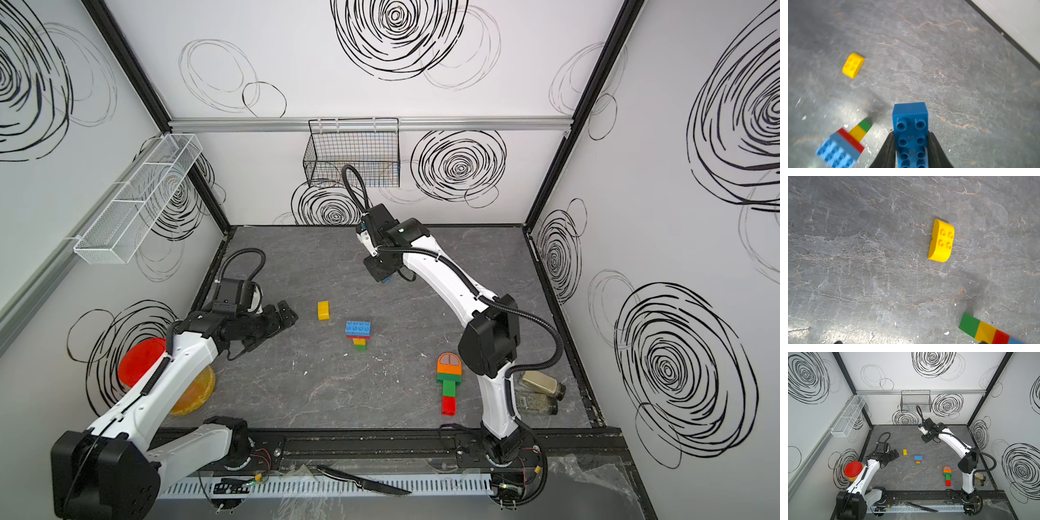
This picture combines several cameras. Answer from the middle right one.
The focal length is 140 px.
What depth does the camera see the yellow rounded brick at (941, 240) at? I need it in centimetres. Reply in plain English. The yellow rounded brick at (941, 240) has a depth from the camera of 21.5 cm.
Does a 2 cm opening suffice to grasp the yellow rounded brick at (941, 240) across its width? Nope.
